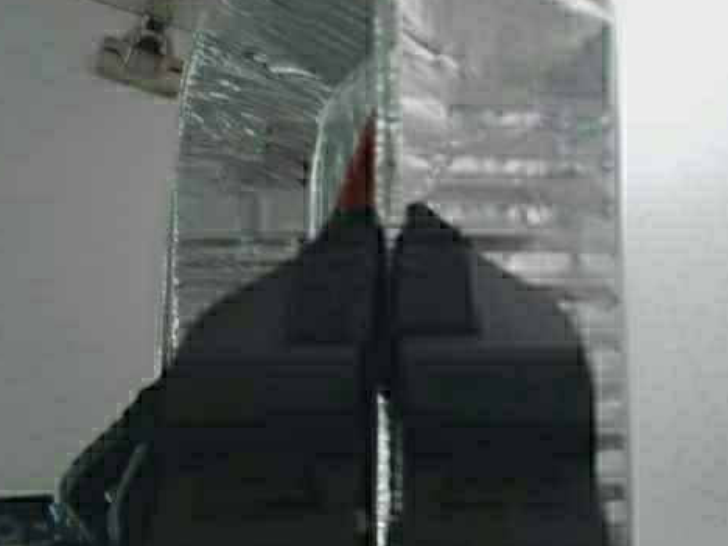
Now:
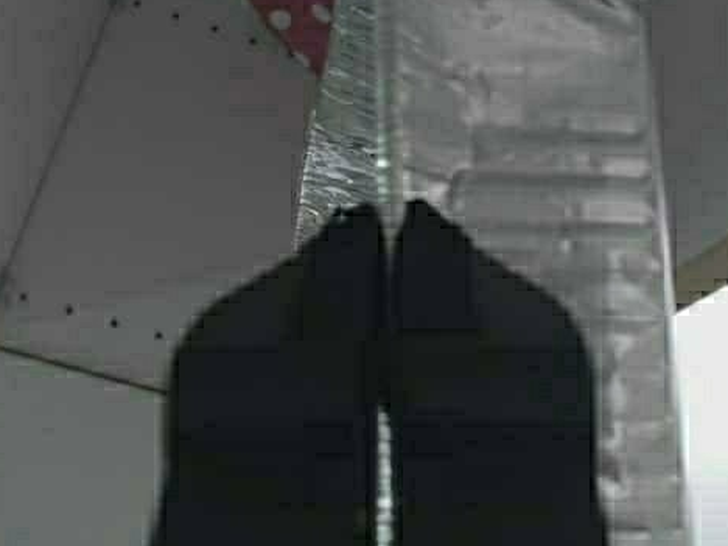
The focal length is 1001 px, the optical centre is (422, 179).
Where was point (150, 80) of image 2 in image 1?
out of view
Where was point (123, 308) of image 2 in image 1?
out of view
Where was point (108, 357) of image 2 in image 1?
out of view
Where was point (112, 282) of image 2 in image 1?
out of view
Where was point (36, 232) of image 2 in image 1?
out of view
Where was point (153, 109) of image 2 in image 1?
out of view
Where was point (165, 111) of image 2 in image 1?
out of view
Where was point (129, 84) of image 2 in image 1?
out of view
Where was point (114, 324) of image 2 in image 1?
out of view
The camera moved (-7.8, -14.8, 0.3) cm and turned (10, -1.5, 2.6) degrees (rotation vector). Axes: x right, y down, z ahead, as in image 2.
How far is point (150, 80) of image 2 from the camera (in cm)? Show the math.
Same point in image 1: out of view, so can't triangulate
Estimated depth ≈ 74.7 cm
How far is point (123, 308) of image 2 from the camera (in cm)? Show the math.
Same point in image 1: out of view, so can't triangulate
Estimated depth ≈ 67.4 cm
